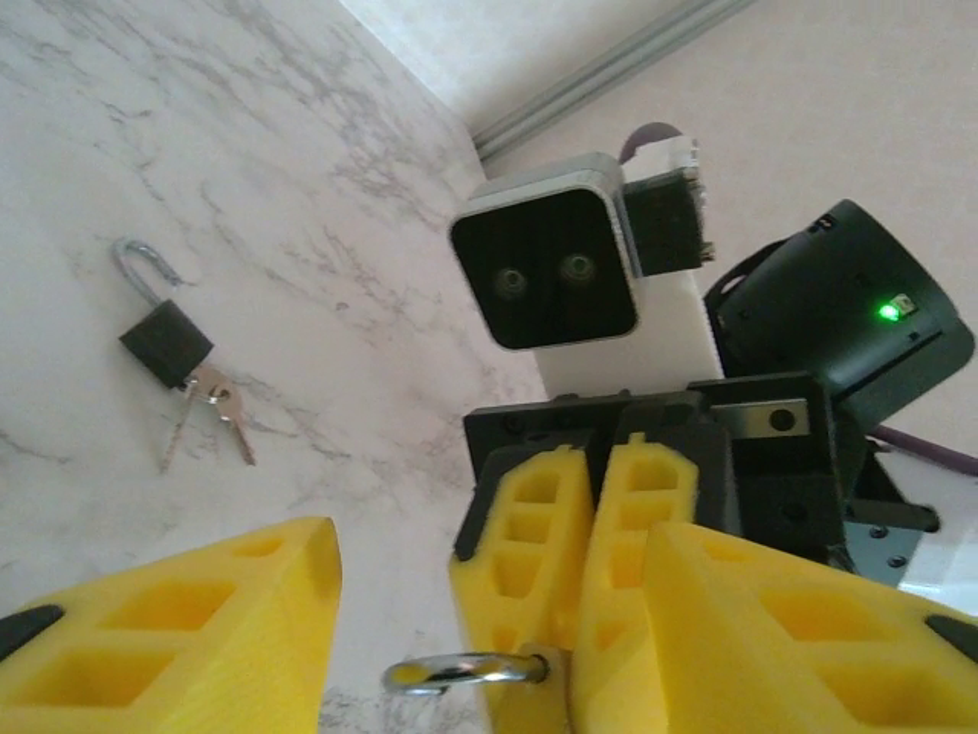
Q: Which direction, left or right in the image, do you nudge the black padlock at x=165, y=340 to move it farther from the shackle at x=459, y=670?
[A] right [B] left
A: [B]
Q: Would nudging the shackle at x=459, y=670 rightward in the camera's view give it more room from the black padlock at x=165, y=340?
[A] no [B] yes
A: [B]
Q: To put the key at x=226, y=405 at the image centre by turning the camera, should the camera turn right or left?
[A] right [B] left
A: [B]
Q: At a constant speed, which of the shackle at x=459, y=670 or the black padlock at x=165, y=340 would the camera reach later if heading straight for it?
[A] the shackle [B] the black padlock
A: [B]
